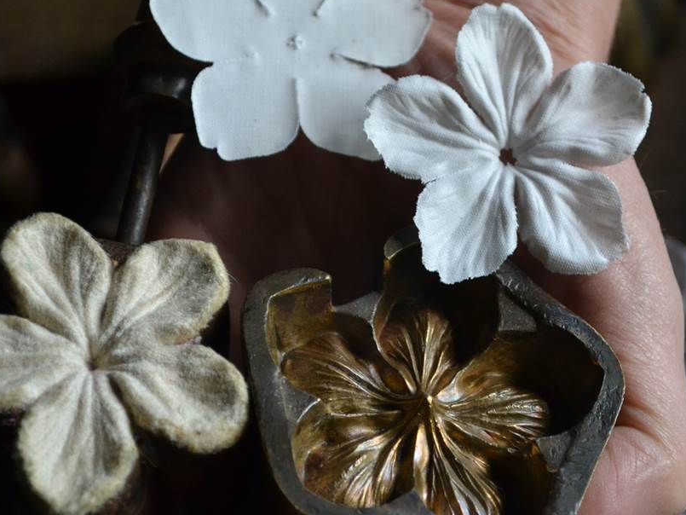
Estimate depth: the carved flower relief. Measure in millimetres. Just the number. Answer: 267
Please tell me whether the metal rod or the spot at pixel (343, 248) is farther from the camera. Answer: spot at pixel (343, 248)
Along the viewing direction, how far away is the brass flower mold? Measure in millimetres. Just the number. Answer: 269
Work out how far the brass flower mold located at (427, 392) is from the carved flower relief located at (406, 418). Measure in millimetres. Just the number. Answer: 6
